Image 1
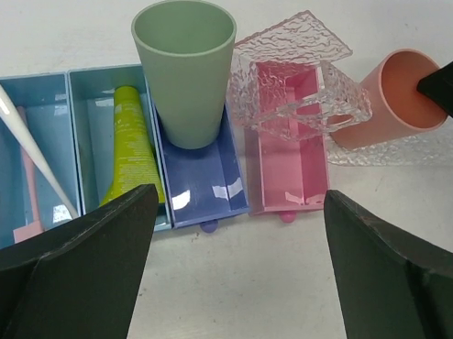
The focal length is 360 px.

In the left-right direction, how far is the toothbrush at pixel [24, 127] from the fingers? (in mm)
212 millimetres left
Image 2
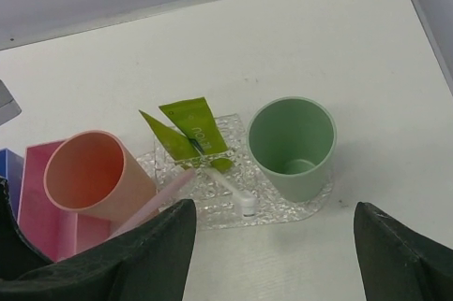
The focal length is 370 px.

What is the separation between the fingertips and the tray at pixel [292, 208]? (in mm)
317 millimetres
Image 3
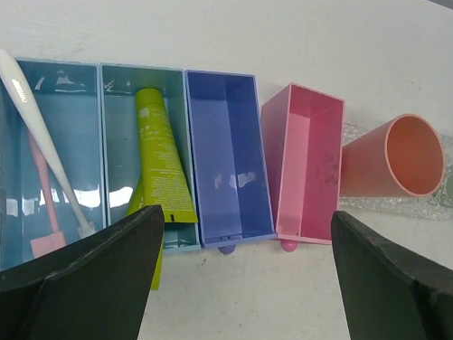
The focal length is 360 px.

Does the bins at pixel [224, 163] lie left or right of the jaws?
left
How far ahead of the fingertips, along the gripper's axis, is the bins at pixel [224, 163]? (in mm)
189 millimetres
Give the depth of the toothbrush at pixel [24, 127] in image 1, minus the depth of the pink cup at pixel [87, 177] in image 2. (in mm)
-82 millimetres
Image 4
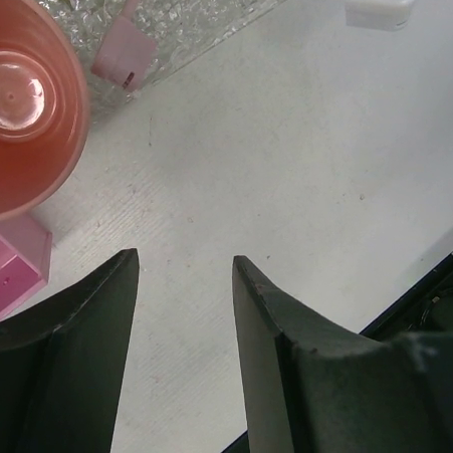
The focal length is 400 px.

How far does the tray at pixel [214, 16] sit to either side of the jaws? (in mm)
14 millimetres right
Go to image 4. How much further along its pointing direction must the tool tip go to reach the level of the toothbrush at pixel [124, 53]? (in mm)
79 millimetres
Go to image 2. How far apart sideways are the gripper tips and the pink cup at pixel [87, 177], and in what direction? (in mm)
217 millimetres left
